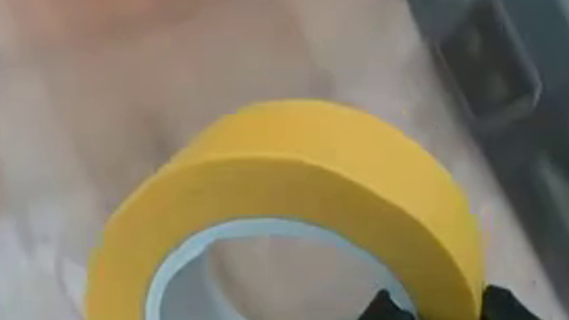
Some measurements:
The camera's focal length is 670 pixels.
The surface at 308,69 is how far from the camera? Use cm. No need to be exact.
Around 26 cm
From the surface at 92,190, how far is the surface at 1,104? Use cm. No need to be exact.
Around 4 cm
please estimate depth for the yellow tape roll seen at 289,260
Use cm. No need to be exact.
Around 24 cm
